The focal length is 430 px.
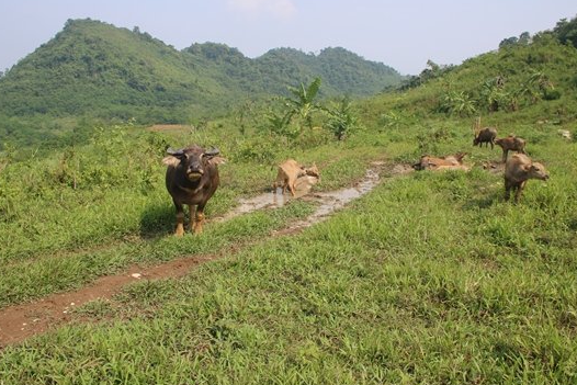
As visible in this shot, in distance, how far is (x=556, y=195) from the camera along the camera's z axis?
22.0ft

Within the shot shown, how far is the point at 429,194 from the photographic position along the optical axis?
821 cm

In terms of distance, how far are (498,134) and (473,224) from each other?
13968 millimetres

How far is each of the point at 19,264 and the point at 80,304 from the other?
1.55 meters

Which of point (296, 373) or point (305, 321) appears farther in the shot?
point (305, 321)

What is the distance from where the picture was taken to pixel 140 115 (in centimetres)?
6417

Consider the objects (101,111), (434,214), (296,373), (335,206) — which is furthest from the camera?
(101,111)

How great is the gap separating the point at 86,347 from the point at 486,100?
1096 inches

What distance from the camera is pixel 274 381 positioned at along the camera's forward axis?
315cm

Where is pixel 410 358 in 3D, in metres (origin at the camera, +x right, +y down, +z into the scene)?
(0.94, 1.28, 3.38)

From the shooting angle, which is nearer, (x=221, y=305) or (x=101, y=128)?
(x=221, y=305)

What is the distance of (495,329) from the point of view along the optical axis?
3.73 metres

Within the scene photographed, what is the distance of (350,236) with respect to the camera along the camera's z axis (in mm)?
6091

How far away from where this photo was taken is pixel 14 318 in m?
4.38

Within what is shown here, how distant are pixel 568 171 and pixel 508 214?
3.65m

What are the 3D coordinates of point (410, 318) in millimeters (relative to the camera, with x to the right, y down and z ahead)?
(1119, 1155, 4003)

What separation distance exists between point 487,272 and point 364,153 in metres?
10.3

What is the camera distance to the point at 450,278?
4.49 meters

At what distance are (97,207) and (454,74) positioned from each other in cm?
3710

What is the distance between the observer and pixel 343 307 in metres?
4.15

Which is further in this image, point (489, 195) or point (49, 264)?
point (489, 195)

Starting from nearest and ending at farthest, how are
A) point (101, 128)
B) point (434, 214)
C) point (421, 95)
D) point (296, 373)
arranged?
point (296, 373) → point (434, 214) → point (101, 128) → point (421, 95)

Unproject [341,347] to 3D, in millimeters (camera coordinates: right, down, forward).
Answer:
(438, 1275, 3595)
